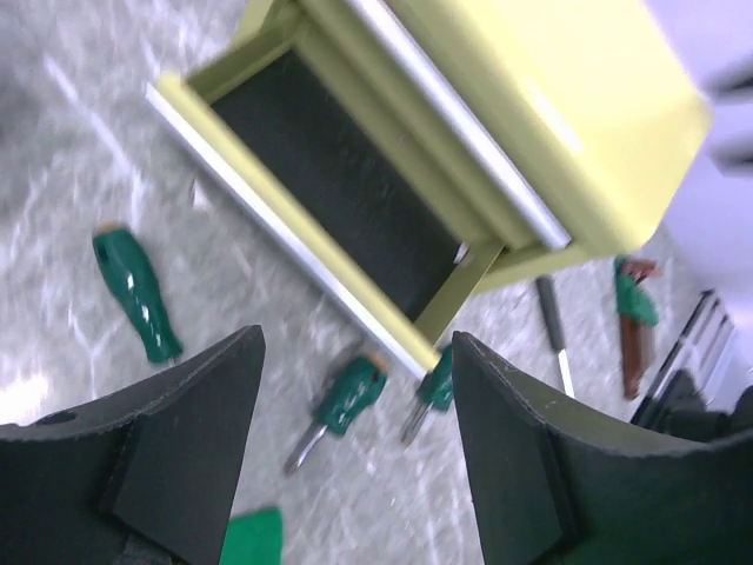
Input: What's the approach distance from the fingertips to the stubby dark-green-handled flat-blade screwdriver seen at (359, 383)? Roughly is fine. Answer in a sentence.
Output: Only counting the approach direction, the stubby dark-green-handled flat-blade screwdriver seen at (359, 383) is forward of the fingertip plane by 7 centimetres.
